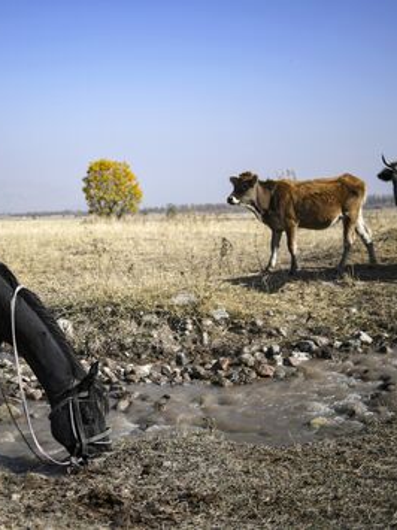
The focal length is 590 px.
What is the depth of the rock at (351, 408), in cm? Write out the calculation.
Endpoints: (334, 409), (367, 409)
Physical size ≈ 36.0 cm
Apparent size = 367 - 334 = 33 px
Distance = focal length * physical size / apparent size = 590 * 36.0 / 33 = 643.6 cm
